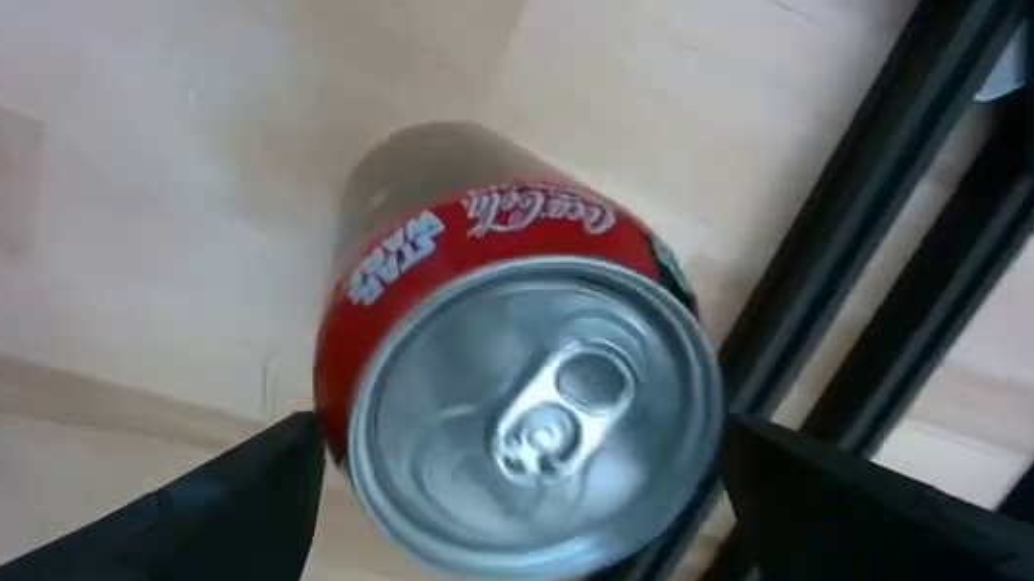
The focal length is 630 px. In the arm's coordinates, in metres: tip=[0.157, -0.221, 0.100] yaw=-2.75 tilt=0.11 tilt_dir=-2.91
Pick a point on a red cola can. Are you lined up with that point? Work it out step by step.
Red cola can: pixel (517, 388)
Going straight down, the gripper lands at: (539, 446)
Error right in the image ~ -0.006 m
Error up in the image ~ 0.018 m
Image right, in the arm's axes = (cos(yaw), sin(yaw)) = (cos(-2.75), sin(-2.75)) = (-0.924, -0.382)
Image up, in the arm's axes = (-sin(yaw), cos(yaw)) = (0.382, -0.924)
Move = error right * image right + error up * image up = -0.006 * (-0.924, -0.382) + 0.018 * (0.382, -0.924) = (0.012, -0.014) m
New position = tip + move = (0.157, -0.221) + (0.012, -0.014) = (0.169, -0.235) m
Length of the move = sqrt(0.012**2 + (-0.014)**2) = 0.018 m
Lined up (within 0.02 m)? 0.018 < 0.02, so yes
